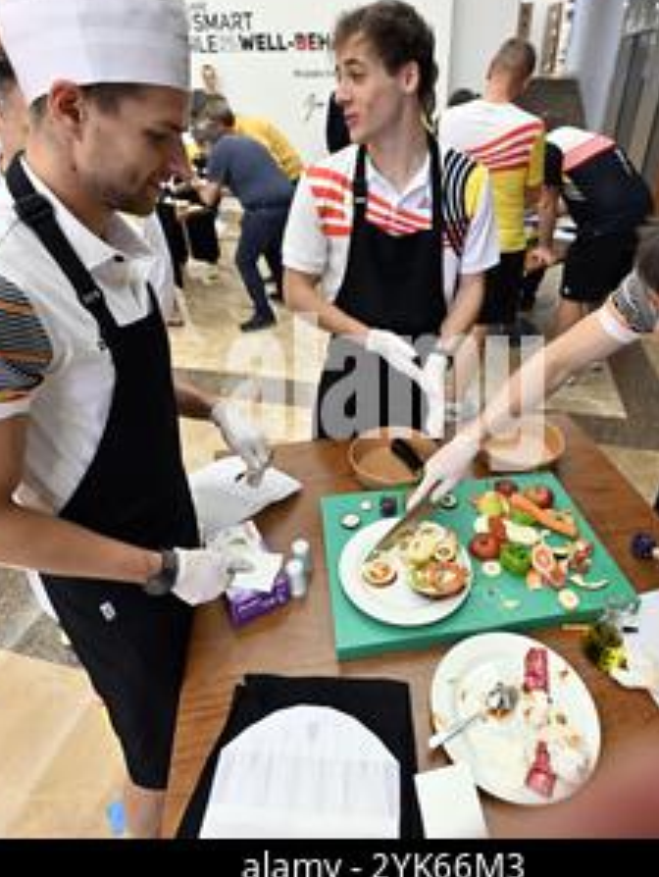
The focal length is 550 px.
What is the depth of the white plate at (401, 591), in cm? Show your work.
Edge pixels: (337, 574), (472, 574)
Physical size ≈ 24.7 cm
Apparent size = 472 - 337 = 135 px
Depth = focal length · physical size / apparent size = 550 · 24.7 / 135 = 100.6 cm
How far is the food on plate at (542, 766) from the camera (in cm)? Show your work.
Edge pixels: (547, 743), (536, 794)
Physical size ≈ 7.2 cm
Apparent size = √((547 - 536)² + (794 - 743)²) = 52 px
Depth = focal length · physical size / apparent size = 550 · 7.2 / 52 = 76.2 cm
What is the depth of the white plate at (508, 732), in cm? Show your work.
Edge pixels: (516, 633), (516, 806)
Physical size ≈ 26.4 cm
Apparent size = 806 - 633 = 173 px
Depth = focal length · physical size / apparent size = 550 · 26.4 / 173 = 83.9 cm
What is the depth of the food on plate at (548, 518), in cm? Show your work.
Edge pixels: (508, 501), (578, 531)
Physical size ≈ 16.2 cm
Apparent size = √((578 - 508)² + (531 - 501)²) = 76 px
Depth = focal length · physical size / apparent size = 550 · 16.2 / 76 = 117.2 cm
